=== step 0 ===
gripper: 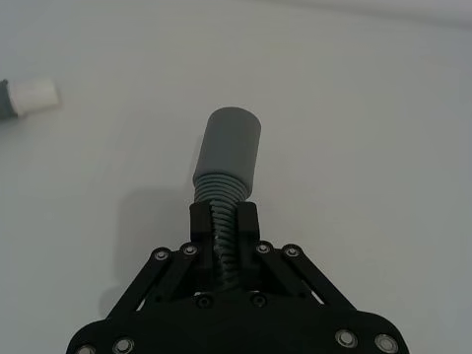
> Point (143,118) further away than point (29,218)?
yes
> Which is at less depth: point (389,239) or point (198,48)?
point (389,239)
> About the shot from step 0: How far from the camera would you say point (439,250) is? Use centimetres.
approx. 18.4 cm
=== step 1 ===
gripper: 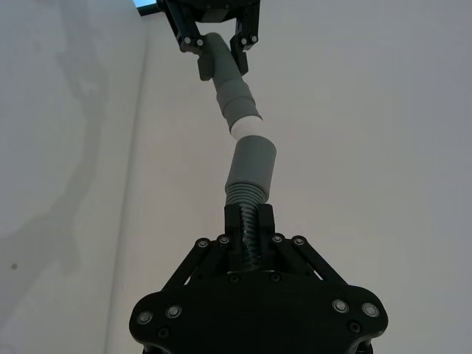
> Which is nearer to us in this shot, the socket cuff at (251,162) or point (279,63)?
the socket cuff at (251,162)
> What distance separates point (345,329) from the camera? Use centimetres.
approx. 10.3 cm
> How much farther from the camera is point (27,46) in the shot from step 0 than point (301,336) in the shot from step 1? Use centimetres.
15.4 cm
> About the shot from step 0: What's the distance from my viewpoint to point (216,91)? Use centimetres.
approx. 23.5 cm
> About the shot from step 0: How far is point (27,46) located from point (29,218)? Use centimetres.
approx. 13.7 cm
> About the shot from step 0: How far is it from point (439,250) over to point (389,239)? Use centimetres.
approx. 2.2 cm
